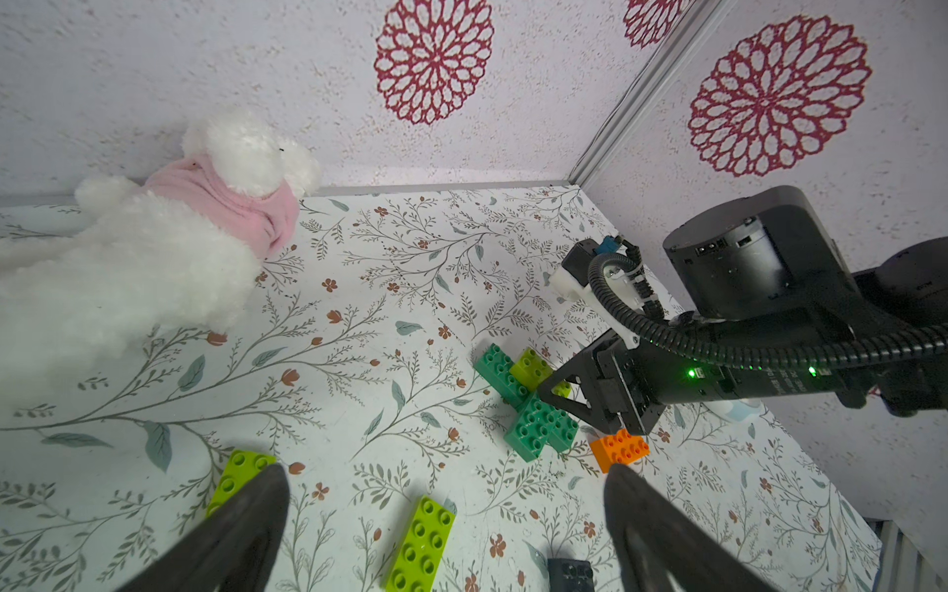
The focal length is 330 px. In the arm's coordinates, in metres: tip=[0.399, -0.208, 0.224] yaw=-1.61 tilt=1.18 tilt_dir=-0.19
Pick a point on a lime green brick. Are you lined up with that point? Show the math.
Lime green brick: at (416, 564)
Going straight down, the gripper lands at: (350, 542)
Error right in the image: about 0.049 m
Error up in the image: about -0.012 m
Image right, in the arm's axes = (cos(yaw), sin(yaw)) = (cos(-1.61), sin(-1.61)) = (-0.039, -0.999)
Image up, in the arm's axes = (-sin(yaw), cos(yaw)) = (0.999, -0.039)
Move = error right * image right + error up * image up = 0.049 * (-0.039, -0.999) + (-0.012) * (0.999, -0.039) = (-0.014, -0.048) m
Goal = tip + move = (0.399, -0.208) + (-0.014, -0.048) = (0.385, -0.256) m
Distance to move = sqrt((-0.014)^2 + (-0.048)^2) = 0.050 m
Lined up (within 0.02 m)? 0.050 >= 0.02, so no
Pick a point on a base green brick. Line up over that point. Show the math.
Base green brick: at (495, 364)
Going straight down, the gripper lands at: (350, 542)
Error right in the image: about 0.130 m
Error up in the image: about 0.158 m
Image right, in the arm's axes = (cos(yaw), sin(yaw)) = (cos(-1.61), sin(-1.61)) = (-0.039, -0.999)
Image up, in the arm's axes = (-sin(yaw), cos(yaw)) = (0.999, -0.039)
Move = error right * image right + error up * image up = 0.130 * (-0.039, -0.999) + 0.158 * (0.999, -0.039) = (0.153, -0.136) m
Goal = tip + move = (0.399, -0.208) + (0.153, -0.136) = (0.552, -0.344) m
Distance to move = sqrt(0.153^2 + (-0.136)^2) = 0.205 m
Lined up before moving (within 0.02 m)? 0.205 >= 0.02, so no
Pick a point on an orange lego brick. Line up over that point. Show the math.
Orange lego brick: at (617, 449)
Going straight down, the gripper lands at: (350, 542)
Error right in the image: about 0.278 m
Error up in the image: about 0.086 m
Image right, in the arm's axes = (cos(yaw), sin(yaw)) = (cos(-1.61), sin(-1.61)) = (-0.039, -0.999)
Image up, in the arm's axes = (-sin(yaw), cos(yaw)) = (0.999, -0.039)
Move = error right * image right + error up * image up = 0.278 * (-0.039, -0.999) + 0.086 * (0.999, -0.039) = (0.075, -0.281) m
Goal = tip + move = (0.399, -0.208) + (0.075, -0.281) = (0.474, -0.489) m
Distance to move = sqrt(0.075^2 + (-0.281)^2) = 0.291 m
Lined up before moving (within 0.02 m)? 0.291 >= 0.02, so no
